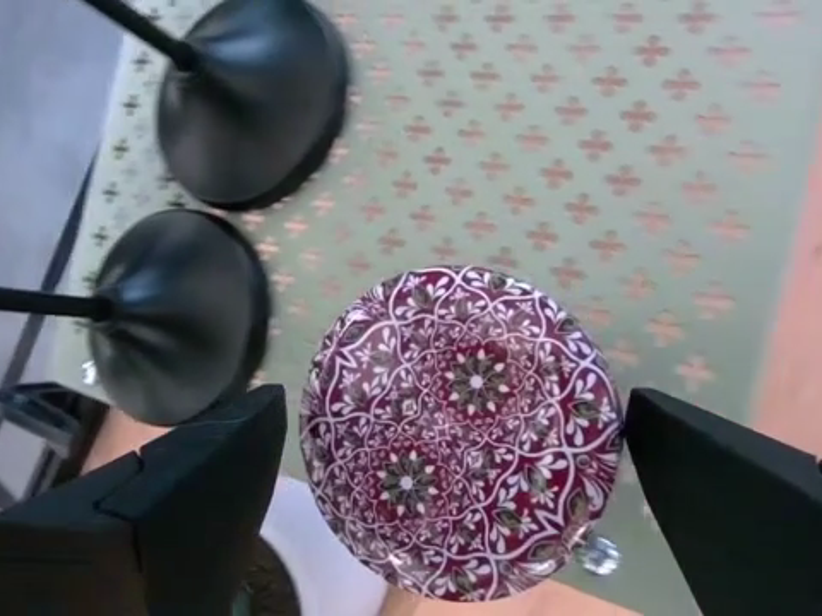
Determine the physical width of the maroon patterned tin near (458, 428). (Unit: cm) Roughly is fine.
roughly 6 centimeters
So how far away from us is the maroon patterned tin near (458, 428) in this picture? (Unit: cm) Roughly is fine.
roughly 11 centimeters
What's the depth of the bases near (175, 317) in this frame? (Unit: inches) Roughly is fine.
roughly 6 inches
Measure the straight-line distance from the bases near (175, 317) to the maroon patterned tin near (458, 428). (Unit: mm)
roughly 88 millimeters
